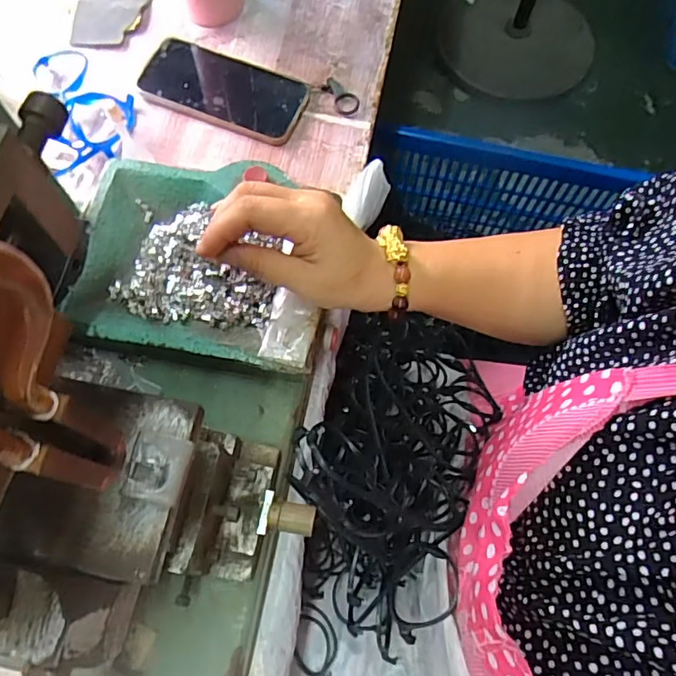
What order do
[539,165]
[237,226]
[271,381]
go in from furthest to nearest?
[539,165], [271,381], [237,226]

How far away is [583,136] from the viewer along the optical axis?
1506 millimetres

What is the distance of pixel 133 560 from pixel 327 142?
1.381 ft

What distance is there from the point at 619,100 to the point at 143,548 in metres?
1.751

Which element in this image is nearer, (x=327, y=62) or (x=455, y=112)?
(x=327, y=62)

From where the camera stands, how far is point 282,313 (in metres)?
0.386

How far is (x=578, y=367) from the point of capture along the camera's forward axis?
0.344 meters

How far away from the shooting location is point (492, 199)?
1070mm

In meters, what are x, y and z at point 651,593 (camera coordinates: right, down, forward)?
(0.142, 0.116, 0.245)

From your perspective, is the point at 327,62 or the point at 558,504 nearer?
the point at 558,504

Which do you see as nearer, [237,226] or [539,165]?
[237,226]

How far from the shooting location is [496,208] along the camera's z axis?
3.592 feet

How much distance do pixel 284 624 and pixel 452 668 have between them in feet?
0.412

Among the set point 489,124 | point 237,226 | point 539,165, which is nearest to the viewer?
point 237,226

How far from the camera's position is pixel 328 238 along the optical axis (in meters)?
0.338

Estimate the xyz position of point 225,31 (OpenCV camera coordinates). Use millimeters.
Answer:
(-119, -325, 573)

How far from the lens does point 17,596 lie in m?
0.209

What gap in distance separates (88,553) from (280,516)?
0.413 ft

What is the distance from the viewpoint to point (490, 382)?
22.85 inches

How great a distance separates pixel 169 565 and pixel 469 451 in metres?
0.293

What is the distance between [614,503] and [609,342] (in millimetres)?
95

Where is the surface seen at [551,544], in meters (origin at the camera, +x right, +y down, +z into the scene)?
(0.115, 0.111, 0.291)

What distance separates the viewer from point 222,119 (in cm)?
52.5
